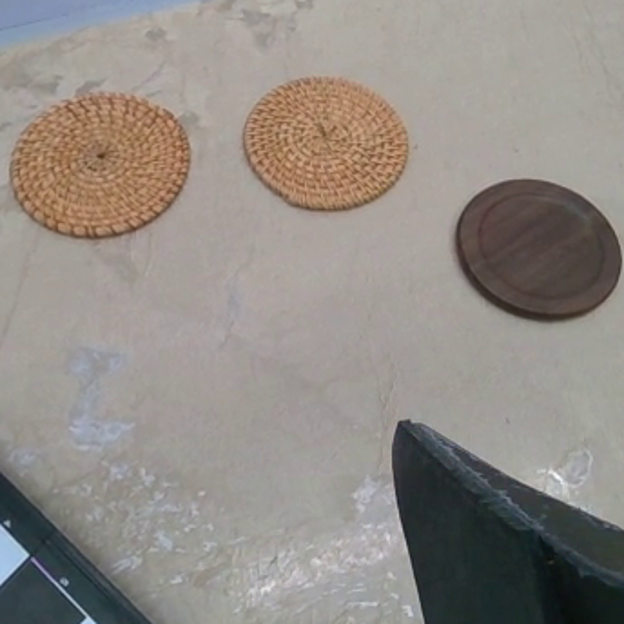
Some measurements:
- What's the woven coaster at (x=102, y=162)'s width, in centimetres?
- About 10.7 cm
